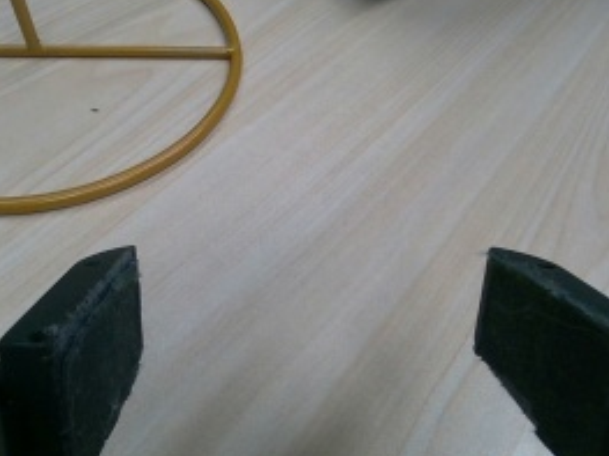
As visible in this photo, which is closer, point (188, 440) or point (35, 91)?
point (188, 440)

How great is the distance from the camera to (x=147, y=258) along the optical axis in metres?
0.147

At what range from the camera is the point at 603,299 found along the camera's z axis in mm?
78

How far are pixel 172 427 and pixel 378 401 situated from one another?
0.053 m

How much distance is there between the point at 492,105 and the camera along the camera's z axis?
0.690 feet

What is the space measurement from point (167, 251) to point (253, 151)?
0.050m

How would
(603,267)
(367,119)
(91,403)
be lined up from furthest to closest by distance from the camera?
1. (367,119)
2. (603,267)
3. (91,403)

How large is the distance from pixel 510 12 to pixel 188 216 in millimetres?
193

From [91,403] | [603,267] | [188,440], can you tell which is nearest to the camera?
[91,403]

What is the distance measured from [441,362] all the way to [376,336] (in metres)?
0.019

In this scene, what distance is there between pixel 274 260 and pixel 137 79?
0.096 m

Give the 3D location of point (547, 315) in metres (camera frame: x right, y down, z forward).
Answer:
(0.038, 0.014, 0.082)

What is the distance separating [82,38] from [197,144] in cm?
7.7

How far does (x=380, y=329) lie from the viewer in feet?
0.473

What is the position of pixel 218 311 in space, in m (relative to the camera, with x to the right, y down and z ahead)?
(-0.025, 0.024, 0.140)

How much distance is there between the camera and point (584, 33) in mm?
251

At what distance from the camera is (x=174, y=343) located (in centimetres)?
13.3

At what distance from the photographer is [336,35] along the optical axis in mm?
224

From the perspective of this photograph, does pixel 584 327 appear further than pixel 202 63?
No

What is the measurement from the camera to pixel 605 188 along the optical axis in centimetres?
19.1

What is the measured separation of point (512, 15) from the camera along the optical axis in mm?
252

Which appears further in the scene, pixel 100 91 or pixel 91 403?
pixel 100 91

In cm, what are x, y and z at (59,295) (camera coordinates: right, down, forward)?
(-3.7, 1.0, 7.3)
